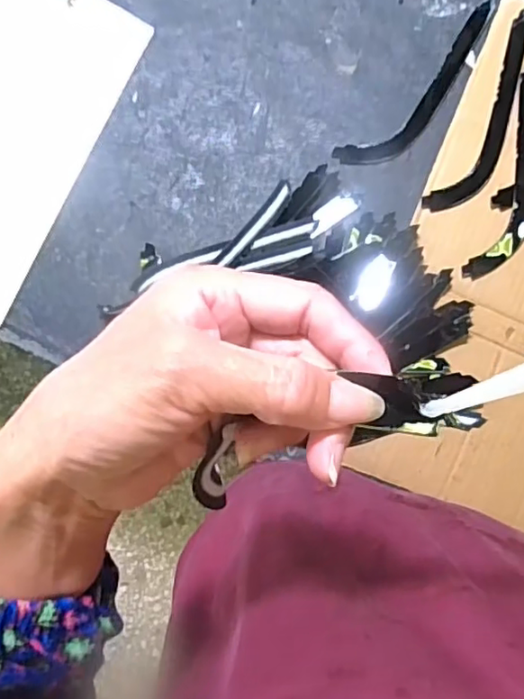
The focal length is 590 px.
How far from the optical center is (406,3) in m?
0.60

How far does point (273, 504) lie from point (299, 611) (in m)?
0.13

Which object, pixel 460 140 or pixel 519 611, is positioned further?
pixel 460 140

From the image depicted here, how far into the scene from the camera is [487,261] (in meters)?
0.56

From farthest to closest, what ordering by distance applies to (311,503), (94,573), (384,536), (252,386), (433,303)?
(433,303)
(311,503)
(384,536)
(94,573)
(252,386)

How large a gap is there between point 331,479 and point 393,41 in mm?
549

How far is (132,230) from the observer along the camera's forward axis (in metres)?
0.59

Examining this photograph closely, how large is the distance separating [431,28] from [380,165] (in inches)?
5.80

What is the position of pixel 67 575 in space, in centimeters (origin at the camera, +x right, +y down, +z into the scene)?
(-7.0, 8.4, 21.6)

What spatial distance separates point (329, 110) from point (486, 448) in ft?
1.18

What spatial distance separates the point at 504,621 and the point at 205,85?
536mm

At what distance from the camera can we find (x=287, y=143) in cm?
58.5

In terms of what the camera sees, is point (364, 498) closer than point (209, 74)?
Yes

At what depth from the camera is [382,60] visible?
0.59 m

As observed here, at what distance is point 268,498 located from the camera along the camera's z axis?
0.40 m

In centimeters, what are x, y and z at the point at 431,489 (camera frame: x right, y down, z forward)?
(16.6, 13.8, 54.2)

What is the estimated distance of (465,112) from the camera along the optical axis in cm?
57.9

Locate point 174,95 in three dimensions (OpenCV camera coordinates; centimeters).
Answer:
(-7.8, -23.4, 59.4)

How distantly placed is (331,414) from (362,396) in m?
0.01

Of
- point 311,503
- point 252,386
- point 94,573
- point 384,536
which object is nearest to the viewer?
point 252,386

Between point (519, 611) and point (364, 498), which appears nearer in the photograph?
point (519, 611)

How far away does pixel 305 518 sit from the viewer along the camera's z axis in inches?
13.85

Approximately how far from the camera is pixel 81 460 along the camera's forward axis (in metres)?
0.18
